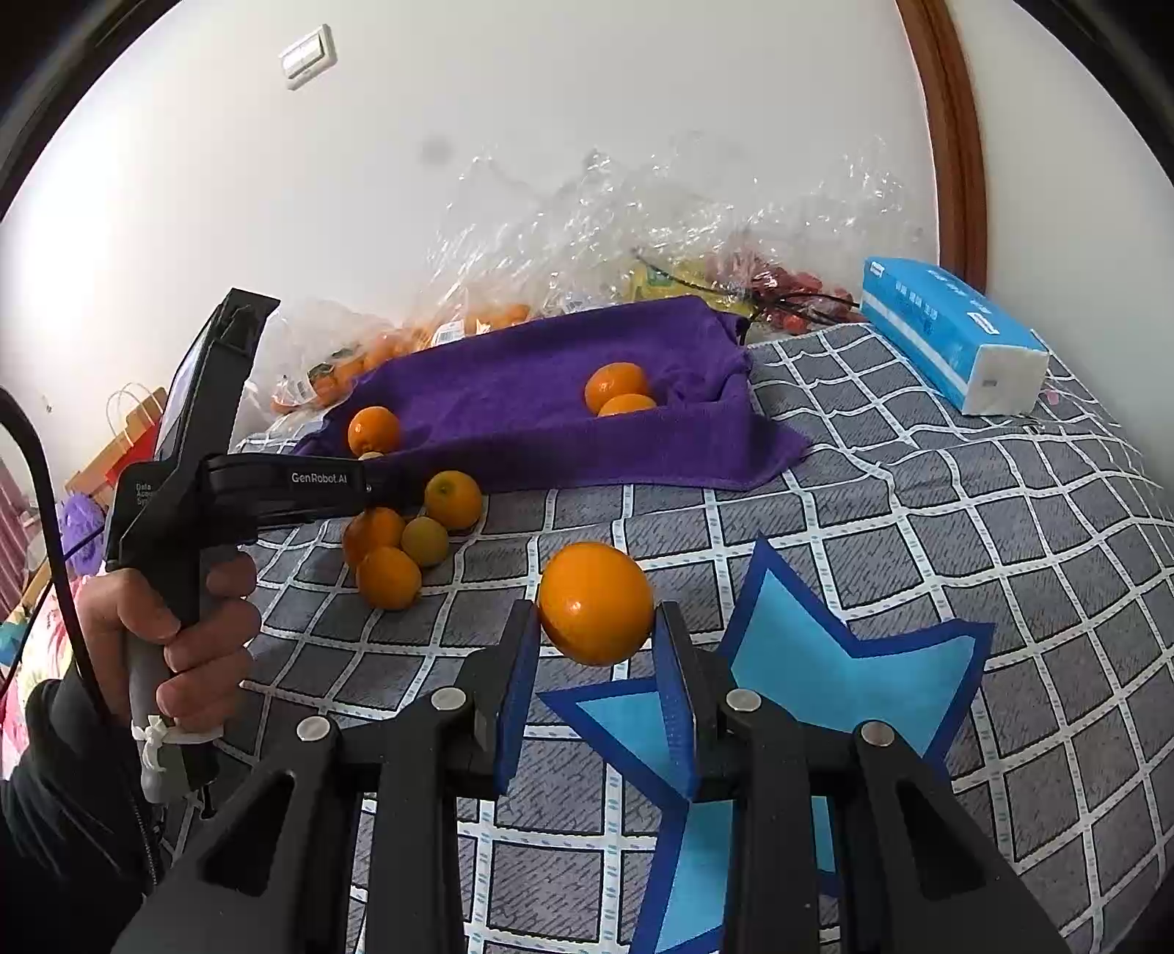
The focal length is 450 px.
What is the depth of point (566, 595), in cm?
11.4
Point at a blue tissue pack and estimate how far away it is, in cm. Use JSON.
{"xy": [955, 336], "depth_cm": 20.4}
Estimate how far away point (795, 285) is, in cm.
36.2
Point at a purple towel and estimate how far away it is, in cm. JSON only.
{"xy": [495, 409], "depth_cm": 34.9}
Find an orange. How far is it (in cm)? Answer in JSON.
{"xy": [593, 591], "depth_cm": 11.3}
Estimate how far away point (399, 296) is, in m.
0.536
